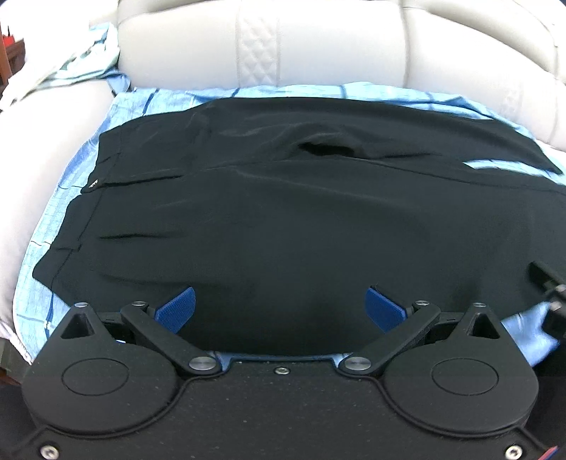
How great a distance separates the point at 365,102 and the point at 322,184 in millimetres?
265

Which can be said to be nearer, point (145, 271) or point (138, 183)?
point (145, 271)

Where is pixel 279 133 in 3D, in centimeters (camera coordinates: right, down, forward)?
(-0.4, -12.7, 35.9)

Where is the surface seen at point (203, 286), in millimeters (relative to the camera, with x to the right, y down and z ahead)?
(-69, 55, 218)

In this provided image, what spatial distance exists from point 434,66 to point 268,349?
0.653 meters

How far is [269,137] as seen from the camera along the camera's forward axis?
354mm

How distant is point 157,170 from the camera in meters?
0.296

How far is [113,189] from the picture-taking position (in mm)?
278

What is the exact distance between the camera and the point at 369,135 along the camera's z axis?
357 mm

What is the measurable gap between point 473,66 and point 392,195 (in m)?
0.519

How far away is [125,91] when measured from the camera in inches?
18.71

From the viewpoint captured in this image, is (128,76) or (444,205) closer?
(444,205)

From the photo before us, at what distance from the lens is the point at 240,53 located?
0.465m

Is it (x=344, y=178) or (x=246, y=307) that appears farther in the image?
(x=344, y=178)

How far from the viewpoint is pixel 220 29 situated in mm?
438

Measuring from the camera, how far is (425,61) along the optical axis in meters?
0.463

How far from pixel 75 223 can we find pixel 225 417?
31.9cm

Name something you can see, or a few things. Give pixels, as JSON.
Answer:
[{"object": "light blue striped sheet", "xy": [46, 226]}]
